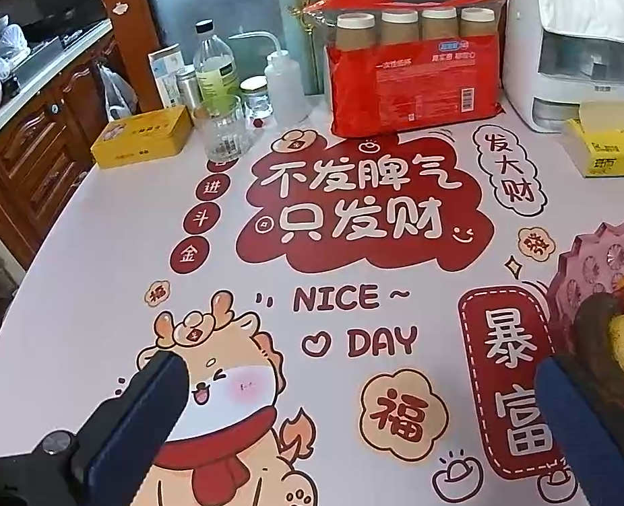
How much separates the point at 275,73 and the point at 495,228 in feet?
1.398

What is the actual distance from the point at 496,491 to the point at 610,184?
1.548 feet

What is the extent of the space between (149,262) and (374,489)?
395 millimetres

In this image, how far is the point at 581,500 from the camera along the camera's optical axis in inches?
10.05

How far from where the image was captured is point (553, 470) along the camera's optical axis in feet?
0.924

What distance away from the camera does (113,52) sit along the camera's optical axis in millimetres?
1782

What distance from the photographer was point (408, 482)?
307mm

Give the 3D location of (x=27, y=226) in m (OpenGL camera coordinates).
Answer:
(-1.027, 0.083, -1.229)

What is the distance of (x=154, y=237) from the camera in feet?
1.838

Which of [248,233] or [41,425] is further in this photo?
[248,233]

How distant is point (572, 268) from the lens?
0.350 m

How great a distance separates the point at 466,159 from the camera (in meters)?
0.573

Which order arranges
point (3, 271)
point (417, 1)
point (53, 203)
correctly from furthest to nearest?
point (53, 203), point (3, 271), point (417, 1)

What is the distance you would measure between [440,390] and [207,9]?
747 mm

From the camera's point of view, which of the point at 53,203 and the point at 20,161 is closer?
the point at 20,161

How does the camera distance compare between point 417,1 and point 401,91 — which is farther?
point 417,1

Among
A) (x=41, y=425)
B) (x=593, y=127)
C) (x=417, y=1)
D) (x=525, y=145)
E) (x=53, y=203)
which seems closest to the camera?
(x=41, y=425)

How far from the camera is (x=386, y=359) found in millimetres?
391

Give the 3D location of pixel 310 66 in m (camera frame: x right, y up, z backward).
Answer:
(-0.009, 0.366, -0.760)

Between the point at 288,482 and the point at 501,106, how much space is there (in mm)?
676

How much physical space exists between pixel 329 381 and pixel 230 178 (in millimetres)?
364

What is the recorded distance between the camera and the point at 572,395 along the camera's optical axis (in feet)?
0.266

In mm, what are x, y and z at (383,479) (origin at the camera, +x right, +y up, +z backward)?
(57, -195, -313)
